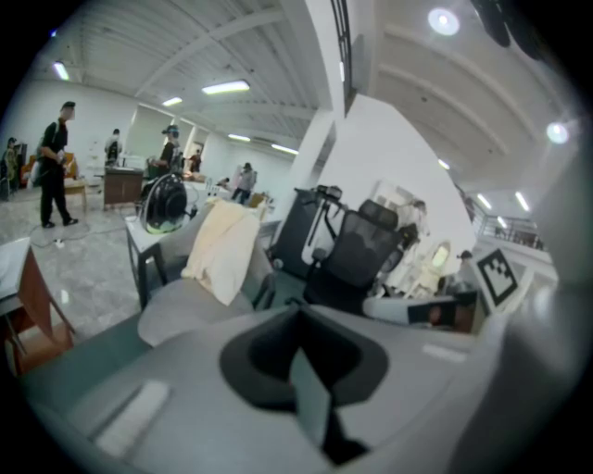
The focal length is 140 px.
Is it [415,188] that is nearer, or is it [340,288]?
[340,288]

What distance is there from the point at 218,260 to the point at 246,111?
3936mm

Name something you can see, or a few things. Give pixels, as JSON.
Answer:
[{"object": "dark helmet", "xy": [165, 203]}]

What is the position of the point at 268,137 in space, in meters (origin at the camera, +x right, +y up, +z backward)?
(-1.055, 3.601, -4.328)

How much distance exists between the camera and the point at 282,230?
166.1 centimetres

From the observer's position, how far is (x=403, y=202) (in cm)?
228.8

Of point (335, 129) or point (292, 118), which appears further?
point (292, 118)

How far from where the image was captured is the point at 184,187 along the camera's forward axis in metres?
0.74

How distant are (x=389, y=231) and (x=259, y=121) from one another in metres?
4.64

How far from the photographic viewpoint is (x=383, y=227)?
3.455 ft

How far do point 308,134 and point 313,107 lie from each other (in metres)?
0.96

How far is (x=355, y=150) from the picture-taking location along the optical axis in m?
2.49

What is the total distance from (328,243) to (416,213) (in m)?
1.86

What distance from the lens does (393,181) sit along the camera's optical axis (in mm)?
2334

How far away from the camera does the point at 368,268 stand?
1.08 meters

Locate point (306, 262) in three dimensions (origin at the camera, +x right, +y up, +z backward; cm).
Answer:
(10.5, -30.7, -168.0)

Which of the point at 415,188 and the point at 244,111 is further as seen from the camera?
the point at 244,111

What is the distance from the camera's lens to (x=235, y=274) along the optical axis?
60.2 centimetres
